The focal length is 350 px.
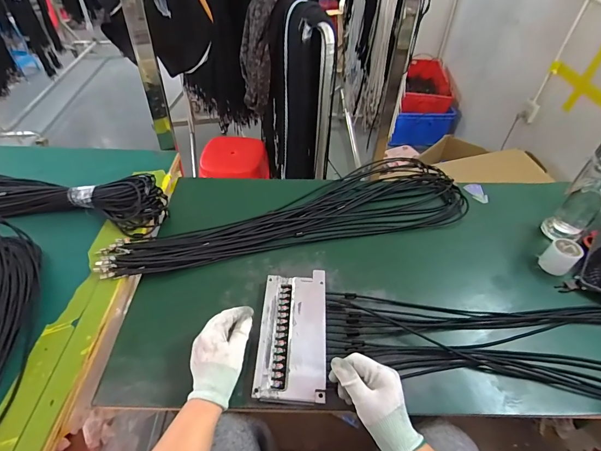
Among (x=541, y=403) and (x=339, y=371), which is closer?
(x=339, y=371)

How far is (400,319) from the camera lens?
0.563 meters

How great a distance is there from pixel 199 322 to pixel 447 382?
0.382 meters

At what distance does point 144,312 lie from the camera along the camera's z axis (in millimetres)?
552

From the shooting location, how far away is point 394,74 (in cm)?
109.5

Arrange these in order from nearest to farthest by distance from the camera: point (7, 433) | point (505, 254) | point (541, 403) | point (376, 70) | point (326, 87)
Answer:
1. point (7, 433)
2. point (541, 403)
3. point (505, 254)
4. point (326, 87)
5. point (376, 70)

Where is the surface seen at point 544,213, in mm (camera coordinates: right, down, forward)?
(495, -25, 724)

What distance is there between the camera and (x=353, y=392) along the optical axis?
0.429 meters

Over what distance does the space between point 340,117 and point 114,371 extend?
200.2 cm

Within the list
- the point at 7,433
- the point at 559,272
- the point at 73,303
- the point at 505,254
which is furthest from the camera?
the point at 505,254

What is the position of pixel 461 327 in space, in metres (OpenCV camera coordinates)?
(0.255, 0.162, 0.562)

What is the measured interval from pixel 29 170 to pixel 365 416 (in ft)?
2.811

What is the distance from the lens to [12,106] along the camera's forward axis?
195.5cm

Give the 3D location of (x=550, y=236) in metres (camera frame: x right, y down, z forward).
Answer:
(0.493, 0.022, 0.705)

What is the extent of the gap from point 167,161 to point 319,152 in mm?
479

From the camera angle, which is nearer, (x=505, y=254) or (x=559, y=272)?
(x=559, y=272)

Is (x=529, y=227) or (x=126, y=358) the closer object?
(x=126, y=358)

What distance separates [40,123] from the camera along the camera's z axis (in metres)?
2.134

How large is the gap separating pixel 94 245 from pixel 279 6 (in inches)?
33.14

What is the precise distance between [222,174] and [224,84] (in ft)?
1.992

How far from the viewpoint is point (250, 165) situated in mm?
1447

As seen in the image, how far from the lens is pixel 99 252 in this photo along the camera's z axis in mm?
607

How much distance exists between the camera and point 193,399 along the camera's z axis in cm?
43.0
